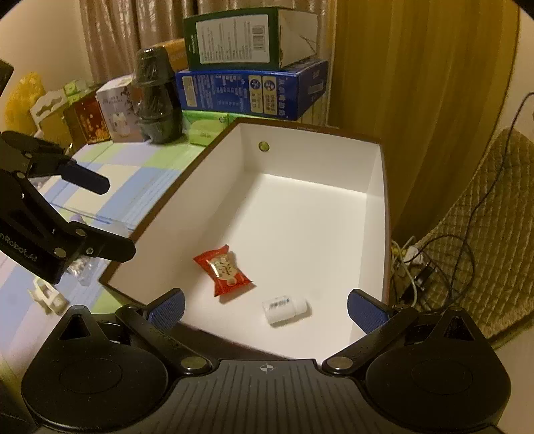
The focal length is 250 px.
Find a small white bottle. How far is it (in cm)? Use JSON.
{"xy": [284, 306], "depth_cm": 27.4}
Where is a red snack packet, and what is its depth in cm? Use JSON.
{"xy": [224, 269], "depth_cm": 31.0}
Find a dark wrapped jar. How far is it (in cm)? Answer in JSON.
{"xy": [155, 97], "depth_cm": 49.5}
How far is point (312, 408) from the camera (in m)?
0.04
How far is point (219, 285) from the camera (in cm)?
30.5
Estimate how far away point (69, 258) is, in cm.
10.2
